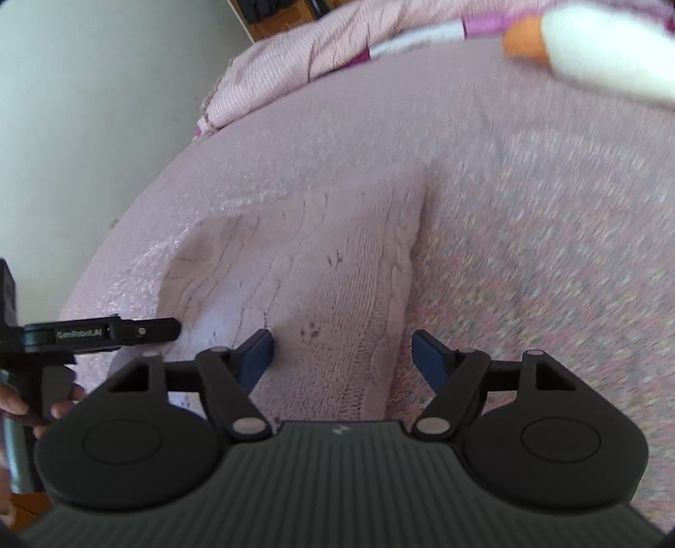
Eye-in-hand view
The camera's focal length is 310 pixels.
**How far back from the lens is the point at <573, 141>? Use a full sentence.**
The scene depth at the point at <573, 141> is 22.1 centimetres.

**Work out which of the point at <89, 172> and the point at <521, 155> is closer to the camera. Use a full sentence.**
Looking at the point at <89, 172> and the point at <521, 155>, what sits nearer the lens is the point at <521, 155>.

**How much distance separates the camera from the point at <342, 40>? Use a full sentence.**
The point at <342, 40> lies at roughly 70.6 centimetres from the camera.

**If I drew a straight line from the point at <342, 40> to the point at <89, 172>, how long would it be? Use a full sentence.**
The estimated distance from the point at <89, 172> to the point at <342, 40> is 171.5 centimetres.

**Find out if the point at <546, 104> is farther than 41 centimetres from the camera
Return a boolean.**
False

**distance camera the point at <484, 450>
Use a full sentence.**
The distance from the camera to the point at <484, 450> is 4.7 centimetres.

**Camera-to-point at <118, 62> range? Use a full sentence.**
The range from the camera to the point at <118, 62> is 146.8 centimetres.

